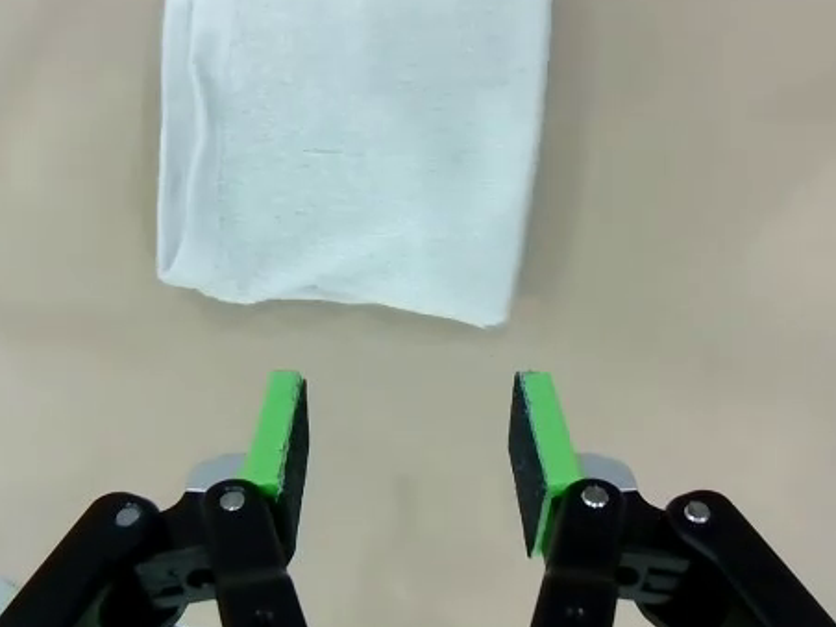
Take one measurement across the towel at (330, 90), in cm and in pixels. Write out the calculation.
True size ≈ 18.2 cm
Opposite edges: (161, 74), (541, 112)
Size in the image = √((541 - 161)² + (112 - 74)²) = 382 px
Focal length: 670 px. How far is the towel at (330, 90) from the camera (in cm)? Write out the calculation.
Distance = focal length · true size / size in the image = 670 · 18.2 / 382 = 31.9 cm
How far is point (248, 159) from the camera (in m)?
0.315
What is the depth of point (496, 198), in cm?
31.2
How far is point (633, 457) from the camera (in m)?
0.342
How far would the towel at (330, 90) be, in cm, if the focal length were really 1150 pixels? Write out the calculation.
Distance = focal length · true size / size in the image = 1150 · 18.2 / 382 = 54.8 cm
